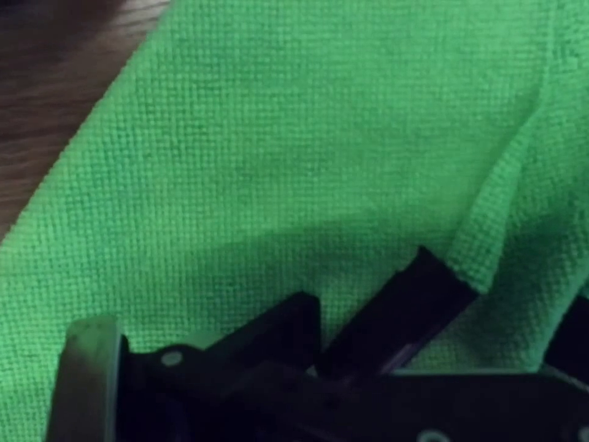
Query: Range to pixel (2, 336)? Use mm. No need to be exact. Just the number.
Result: 145
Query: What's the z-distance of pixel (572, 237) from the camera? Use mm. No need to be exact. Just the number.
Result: 121
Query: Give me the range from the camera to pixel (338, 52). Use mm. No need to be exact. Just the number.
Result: 130
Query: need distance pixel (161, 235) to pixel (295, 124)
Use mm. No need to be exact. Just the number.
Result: 52
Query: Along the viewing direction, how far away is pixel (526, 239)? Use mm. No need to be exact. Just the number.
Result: 131
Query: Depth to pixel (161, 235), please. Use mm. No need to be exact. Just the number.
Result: 140
